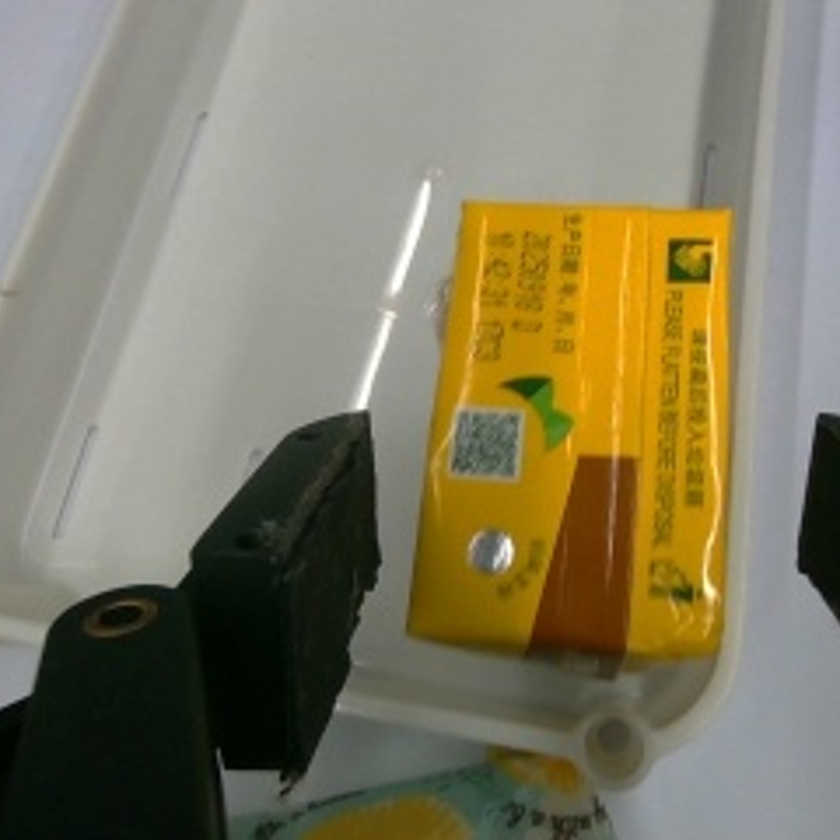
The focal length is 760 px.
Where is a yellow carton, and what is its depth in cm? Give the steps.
Position in the image: (572, 498)
Endpoints: (564, 651), (582, 207)
Apparent span = √((582 − 564)² + (651 − 207)²) = 444 px
Physical span ≈ 6.2 cm
Depth = focal length × physical span / apparent span = 760 × 6.2 / 444 = 10.6 cm
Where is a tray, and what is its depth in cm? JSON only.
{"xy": [211, 313], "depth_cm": 24.0}
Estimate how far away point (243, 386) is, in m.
0.23
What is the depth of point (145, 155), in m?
0.25
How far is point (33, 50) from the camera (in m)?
0.28
